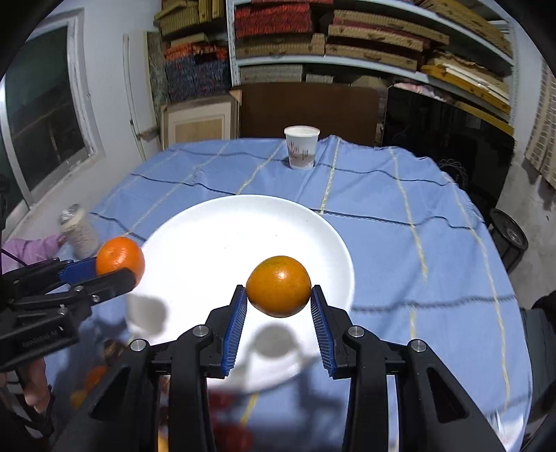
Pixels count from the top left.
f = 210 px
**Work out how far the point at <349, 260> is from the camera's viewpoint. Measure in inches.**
Around 8.6in.

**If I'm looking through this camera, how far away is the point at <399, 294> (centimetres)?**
Around 21.1cm.

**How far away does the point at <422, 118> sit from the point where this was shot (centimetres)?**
Around 83.2cm.

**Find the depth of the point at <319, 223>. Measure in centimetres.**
Around 26.5cm.

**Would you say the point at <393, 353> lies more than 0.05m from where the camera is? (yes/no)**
Yes.

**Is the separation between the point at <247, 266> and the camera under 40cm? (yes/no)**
Yes.

